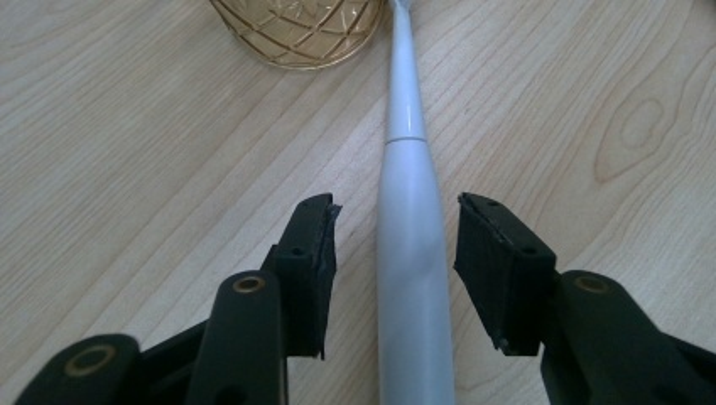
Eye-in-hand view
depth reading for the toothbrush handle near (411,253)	127 millimetres
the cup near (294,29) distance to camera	131 millimetres
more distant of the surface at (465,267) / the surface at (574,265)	the surface at (574,265)
